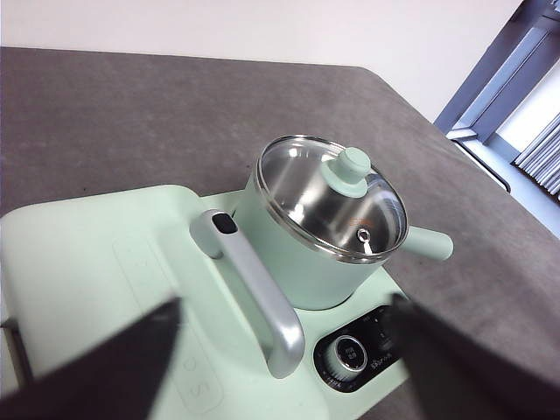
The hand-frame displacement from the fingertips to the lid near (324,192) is 3.3 centimeters right, 3.8 centimeters down and 23.5 centimeters forward.
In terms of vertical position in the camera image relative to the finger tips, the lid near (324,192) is further up.
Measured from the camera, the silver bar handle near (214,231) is 31.6 centimeters away.
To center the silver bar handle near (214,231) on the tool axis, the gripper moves 5.8 centimeters left and 5.5 centimeters down.
